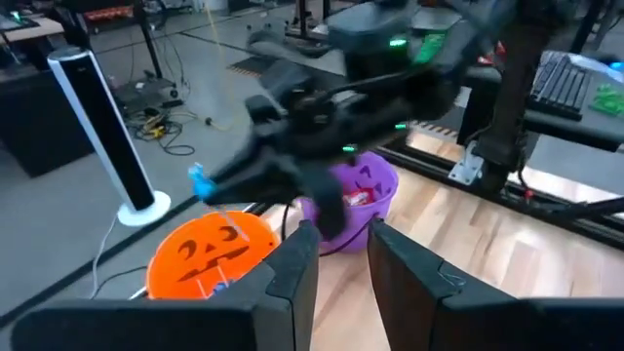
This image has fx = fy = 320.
### Need the closer of the surface at (x=378, y=290) and the surface at (x=20, y=240) to the camera.
The surface at (x=378, y=290).

### What's the range from the camera to the surface at (x=328, y=140)? Use millimetres.
272 mm.

### Does the surface at (x=97, y=28) or the surface at (x=474, y=34) sit farther from the camera?
The surface at (x=97, y=28).

### From where this photo was taken, how far away is the surface at (x=518, y=176)? Use millimetres.
656 mm.

